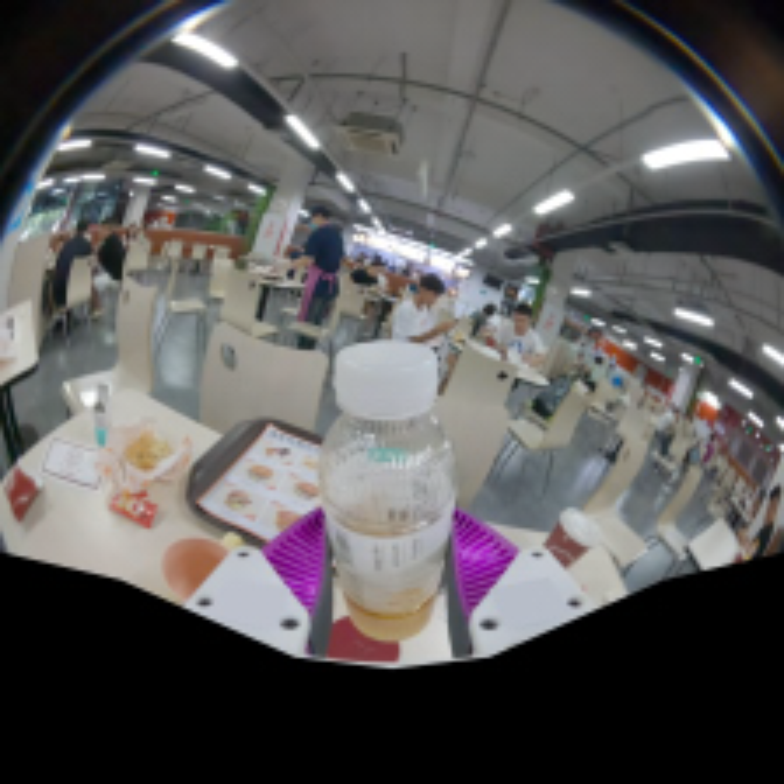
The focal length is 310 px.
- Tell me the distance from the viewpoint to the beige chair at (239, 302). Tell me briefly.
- Estimated at 1942 millimetres.
